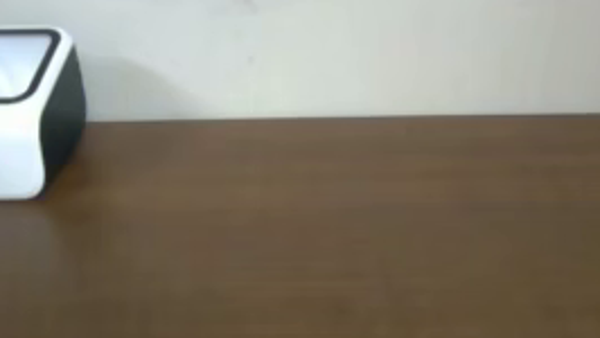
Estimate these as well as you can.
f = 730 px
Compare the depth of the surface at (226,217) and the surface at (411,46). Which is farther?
The surface at (411,46) sits farther back.
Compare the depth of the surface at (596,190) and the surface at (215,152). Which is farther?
The surface at (215,152) sits farther back.
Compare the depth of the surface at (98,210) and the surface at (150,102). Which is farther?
The surface at (150,102) sits farther back.
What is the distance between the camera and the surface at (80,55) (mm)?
Roughly 627 millimeters from the viewpoint.
